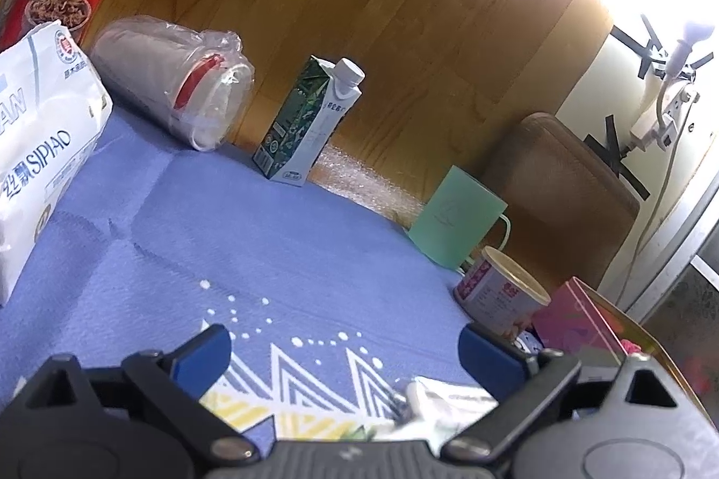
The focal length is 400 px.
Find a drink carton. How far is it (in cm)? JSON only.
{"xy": [308, 125], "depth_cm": 34.7}
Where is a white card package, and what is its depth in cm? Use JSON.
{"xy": [448, 396], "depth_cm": 20.4}
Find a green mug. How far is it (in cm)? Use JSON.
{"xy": [453, 216], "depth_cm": 42.8}
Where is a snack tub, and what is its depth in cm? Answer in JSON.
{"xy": [502, 297], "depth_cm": 33.2}
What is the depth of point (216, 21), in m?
0.38
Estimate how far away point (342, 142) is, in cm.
46.8
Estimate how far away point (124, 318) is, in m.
0.14
